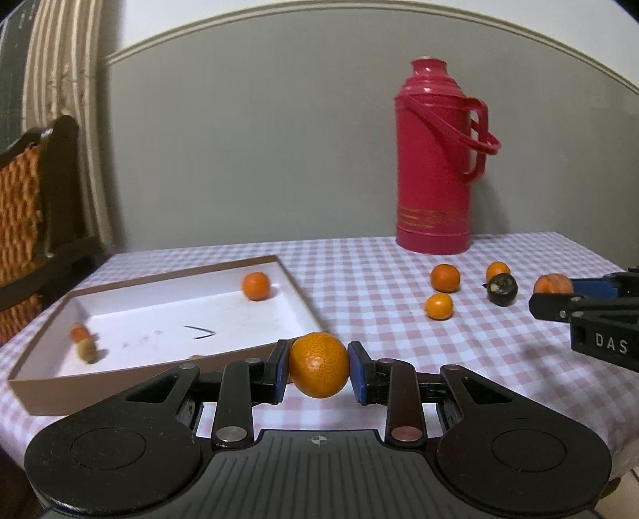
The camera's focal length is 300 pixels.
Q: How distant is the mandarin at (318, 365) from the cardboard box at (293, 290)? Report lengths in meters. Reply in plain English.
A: Straight line: 0.200 m.
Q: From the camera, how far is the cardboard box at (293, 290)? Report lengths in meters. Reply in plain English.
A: 0.332 m.
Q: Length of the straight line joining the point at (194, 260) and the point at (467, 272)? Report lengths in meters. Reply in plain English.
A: Approximately 0.498 m.
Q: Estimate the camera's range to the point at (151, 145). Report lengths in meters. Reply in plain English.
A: Maybe 0.595 m.
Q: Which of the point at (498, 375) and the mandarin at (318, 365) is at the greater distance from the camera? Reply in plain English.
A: Looks like the point at (498, 375).
